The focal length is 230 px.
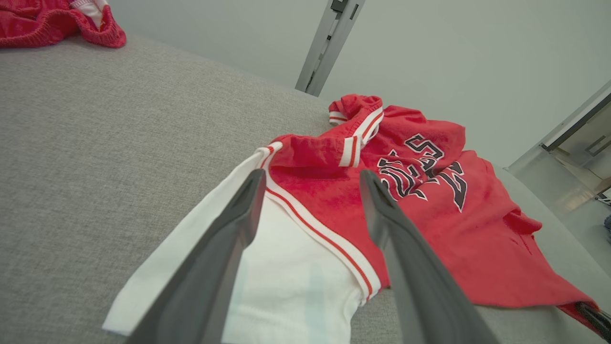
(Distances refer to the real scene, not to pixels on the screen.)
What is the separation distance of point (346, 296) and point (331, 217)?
0.192 feet

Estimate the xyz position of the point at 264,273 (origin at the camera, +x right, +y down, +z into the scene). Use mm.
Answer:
(-25, 67, 142)

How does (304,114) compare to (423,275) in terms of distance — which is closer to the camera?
(423,275)

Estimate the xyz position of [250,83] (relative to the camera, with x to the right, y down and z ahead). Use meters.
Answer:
(-0.078, -0.116, 0.330)

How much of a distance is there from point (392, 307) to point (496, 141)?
1032mm

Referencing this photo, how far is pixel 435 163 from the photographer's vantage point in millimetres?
287

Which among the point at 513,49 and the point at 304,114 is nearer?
the point at 304,114

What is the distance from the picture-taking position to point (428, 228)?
22.1cm

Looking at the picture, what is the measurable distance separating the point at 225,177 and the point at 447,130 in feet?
0.899

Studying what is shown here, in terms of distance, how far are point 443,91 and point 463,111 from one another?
131 mm

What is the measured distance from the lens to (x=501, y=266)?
0.234 meters

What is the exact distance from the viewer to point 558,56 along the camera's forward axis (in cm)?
68.0

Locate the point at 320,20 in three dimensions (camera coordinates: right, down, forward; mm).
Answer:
(38, -355, 567)

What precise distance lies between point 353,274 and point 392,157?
0.158m

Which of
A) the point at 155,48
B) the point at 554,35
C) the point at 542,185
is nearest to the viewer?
the point at 155,48

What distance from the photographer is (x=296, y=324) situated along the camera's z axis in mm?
132

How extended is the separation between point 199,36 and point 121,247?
58.9 centimetres

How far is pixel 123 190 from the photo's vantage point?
14.9 centimetres

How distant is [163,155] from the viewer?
0.179 m

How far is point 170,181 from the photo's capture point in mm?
166

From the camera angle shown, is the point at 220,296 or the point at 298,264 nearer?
the point at 220,296

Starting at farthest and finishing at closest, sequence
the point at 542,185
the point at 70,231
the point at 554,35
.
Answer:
the point at 542,185
the point at 554,35
the point at 70,231

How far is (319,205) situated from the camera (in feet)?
0.636
